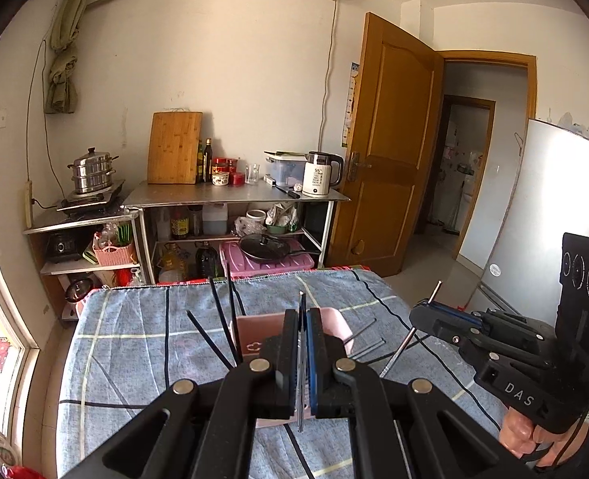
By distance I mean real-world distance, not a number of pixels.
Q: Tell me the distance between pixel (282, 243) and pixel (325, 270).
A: 32.4 inches
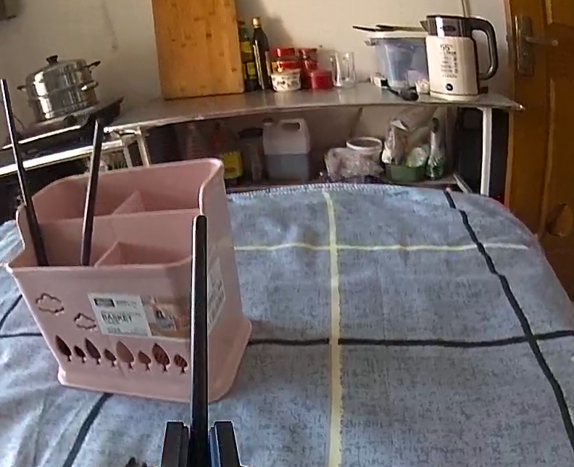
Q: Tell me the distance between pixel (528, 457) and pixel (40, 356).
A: 15.1 inches
